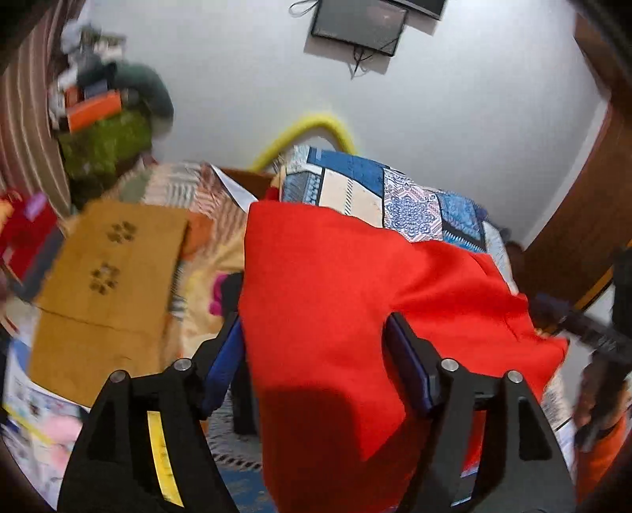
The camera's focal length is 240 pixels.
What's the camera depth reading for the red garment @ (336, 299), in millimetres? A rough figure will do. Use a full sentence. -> The camera sees the red garment @ (336, 299) at a depth of 108 millimetres.
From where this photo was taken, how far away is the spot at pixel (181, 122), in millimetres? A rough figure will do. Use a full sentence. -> In camera coordinates, the spot at pixel (181, 122) has a depth of 1051 millimetres.
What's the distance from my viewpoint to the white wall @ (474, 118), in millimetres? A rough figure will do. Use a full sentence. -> As far as I can tell, the white wall @ (474, 118) is 1011 millimetres from the camera.
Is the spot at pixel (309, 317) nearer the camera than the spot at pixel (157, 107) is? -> Yep
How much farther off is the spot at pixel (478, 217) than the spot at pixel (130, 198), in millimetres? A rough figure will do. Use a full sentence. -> The spot at pixel (478, 217) sits deeper in the scene than the spot at pixel (130, 198), by 101 millimetres.
